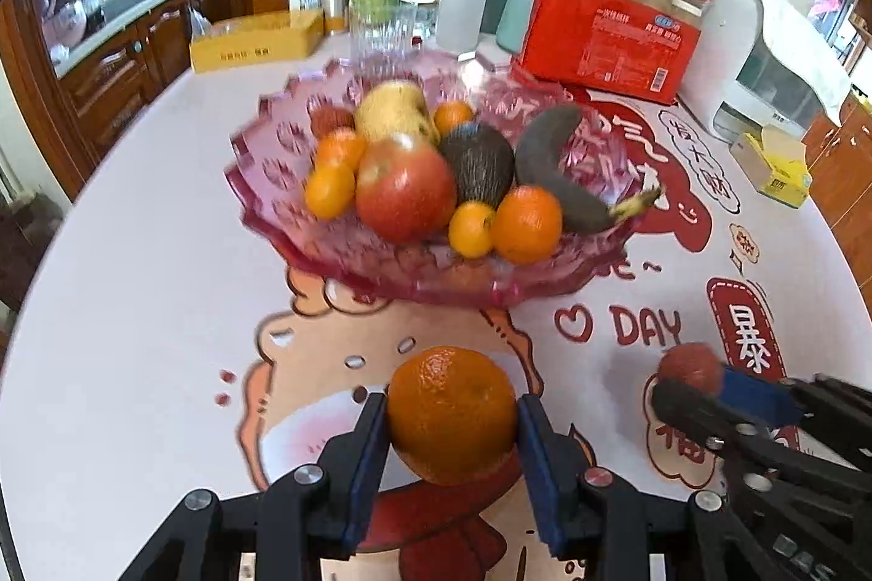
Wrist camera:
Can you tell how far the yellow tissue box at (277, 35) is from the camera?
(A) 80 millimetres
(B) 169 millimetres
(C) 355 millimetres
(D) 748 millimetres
C
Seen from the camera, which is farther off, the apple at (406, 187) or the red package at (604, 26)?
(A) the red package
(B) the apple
A
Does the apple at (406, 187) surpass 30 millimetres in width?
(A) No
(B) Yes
B
